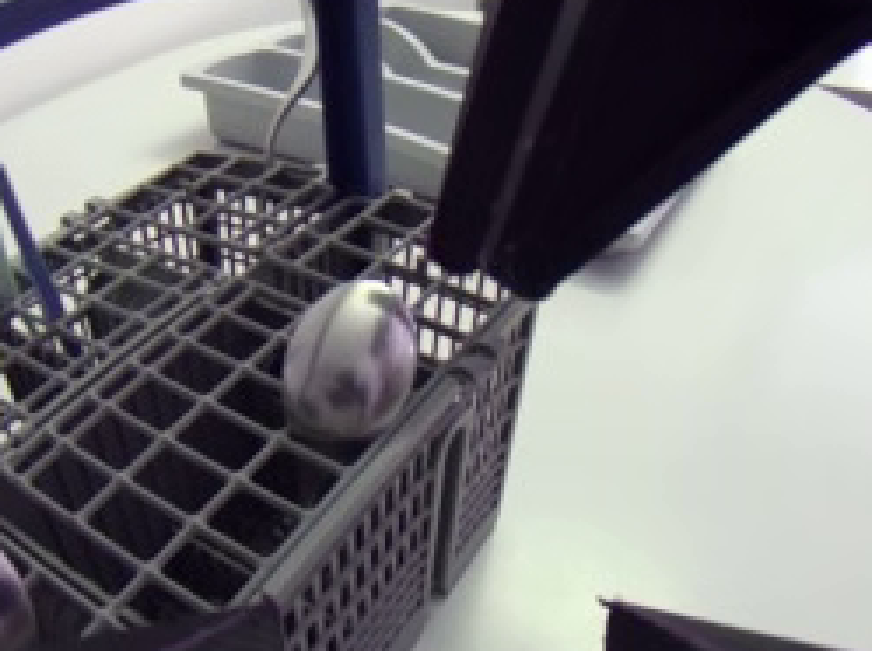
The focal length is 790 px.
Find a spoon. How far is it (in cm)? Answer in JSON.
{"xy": [344, 362], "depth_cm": 17.0}
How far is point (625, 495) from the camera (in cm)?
33.1
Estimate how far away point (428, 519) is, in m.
0.23
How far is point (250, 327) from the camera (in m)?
0.20
